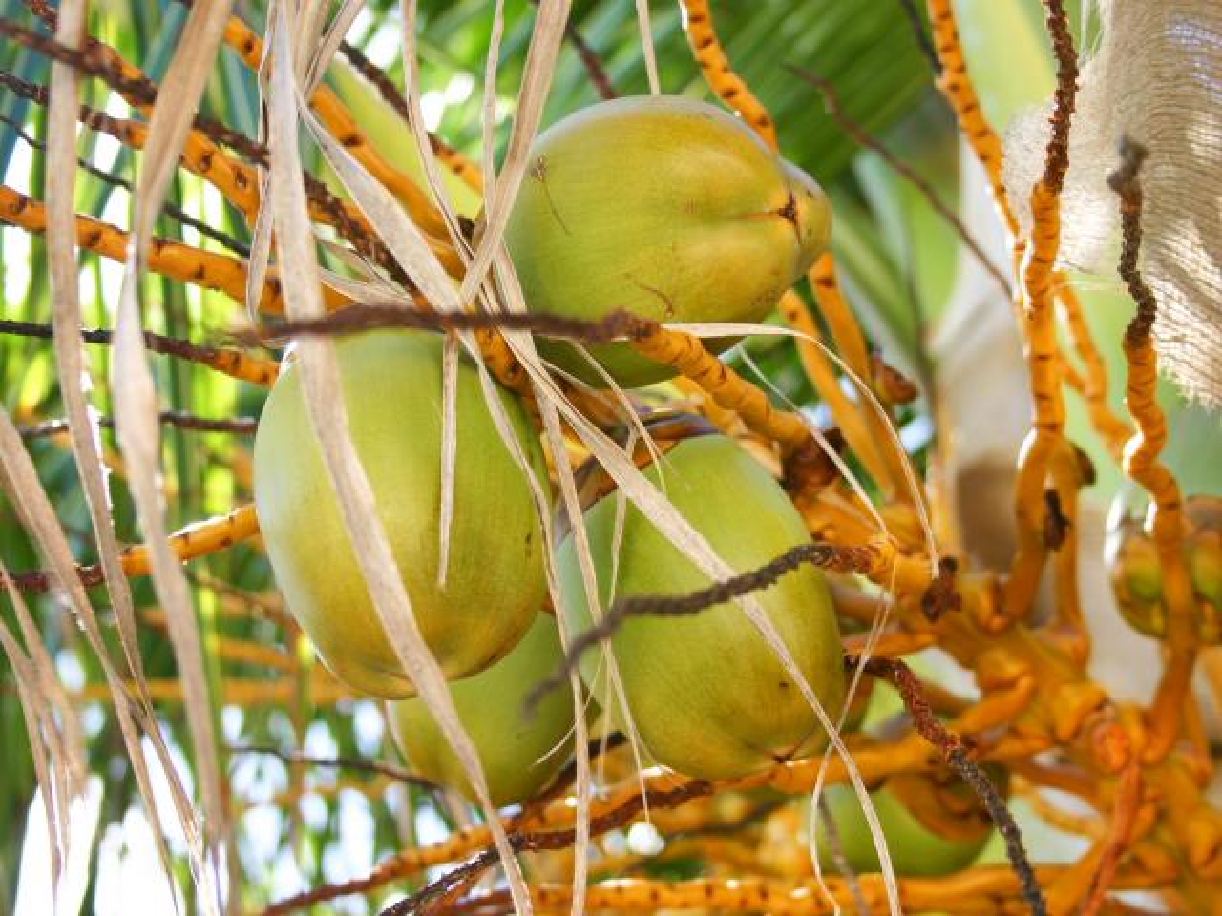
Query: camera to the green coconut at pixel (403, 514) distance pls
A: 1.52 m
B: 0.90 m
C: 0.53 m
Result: A
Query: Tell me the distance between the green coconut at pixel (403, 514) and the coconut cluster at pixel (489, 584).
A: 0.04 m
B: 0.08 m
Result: B
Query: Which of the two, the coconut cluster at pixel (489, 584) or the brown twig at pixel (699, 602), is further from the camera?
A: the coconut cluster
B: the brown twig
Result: A
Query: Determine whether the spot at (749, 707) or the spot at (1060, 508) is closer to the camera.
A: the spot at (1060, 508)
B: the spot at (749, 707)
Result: B
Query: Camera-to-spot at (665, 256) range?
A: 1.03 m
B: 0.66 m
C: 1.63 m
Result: C
